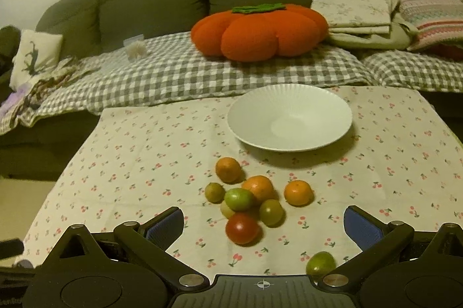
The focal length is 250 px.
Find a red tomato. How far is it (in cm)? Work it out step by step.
Position in the image: (243, 228)
Opposite edges: (230, 217), (253, 240)
Span in the image = √((253 − 230)² + (240 − 217)²) = 33 px
Physical span ≈ 3.6 cm
Depth = focal length × physical span / span in the image = 250 × 3.6 / 33 = 27.3 cm
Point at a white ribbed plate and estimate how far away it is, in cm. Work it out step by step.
Position in the image: (283, 117)
Opposite edges: (227, 117), (351, 117)
Span in the image = 351 − 227 = 124 px
Physical span ≈ 20.9 cm
Depth = focal length × physical span / span in the image = 250 × 20.9 / 124 = 42.1 cm
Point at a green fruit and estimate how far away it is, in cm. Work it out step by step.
Position in the image: (239, 200)
Opposite edges: (224, 199), (254, 199)
Span in the image = 254 − 224 = 30 px
Physical span ≈ 3.6 cm
Depth = focal length × physical span / span in the image = 250 × 3.6 / 30 = 30.0 cm
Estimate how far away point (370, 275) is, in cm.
5.7
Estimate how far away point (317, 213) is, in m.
0.30
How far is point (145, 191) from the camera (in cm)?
34.6
